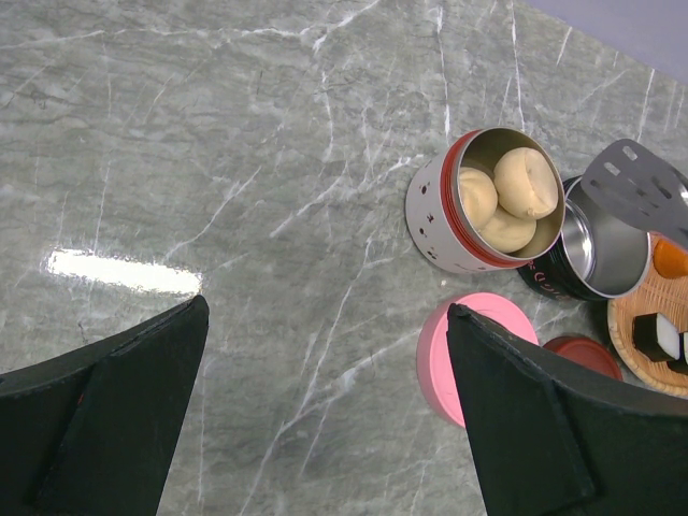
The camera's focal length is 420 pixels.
Depth comparison of the surface at 312,249 and the surface at 640,344: the farther is the surface at 640,344.
Given the surface at 662,143 and the surface at 522,268, the farther one from the lens is the surface at 662,143.
The range from the camera to the surface at 398,456 is 34.9 centimeters.
